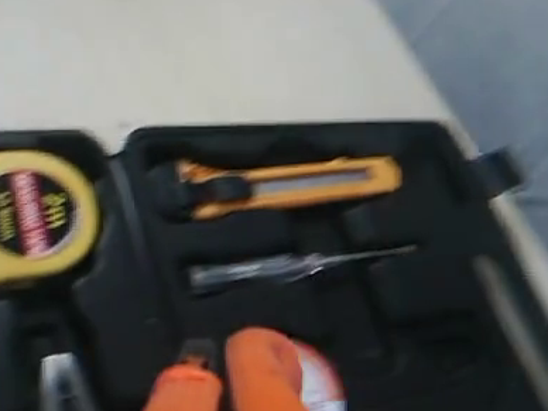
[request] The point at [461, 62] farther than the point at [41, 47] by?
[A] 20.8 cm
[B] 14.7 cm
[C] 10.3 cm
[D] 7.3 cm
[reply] [A]
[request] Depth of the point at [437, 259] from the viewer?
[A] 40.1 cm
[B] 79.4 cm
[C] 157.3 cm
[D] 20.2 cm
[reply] [A]
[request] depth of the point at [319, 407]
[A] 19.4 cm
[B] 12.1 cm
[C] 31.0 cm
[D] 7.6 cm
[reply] [C]
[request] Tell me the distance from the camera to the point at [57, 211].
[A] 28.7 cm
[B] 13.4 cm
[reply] [A]
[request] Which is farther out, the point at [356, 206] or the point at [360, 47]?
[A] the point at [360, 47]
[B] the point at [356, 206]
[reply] [A]
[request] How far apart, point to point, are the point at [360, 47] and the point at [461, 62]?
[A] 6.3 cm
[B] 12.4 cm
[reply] [B]
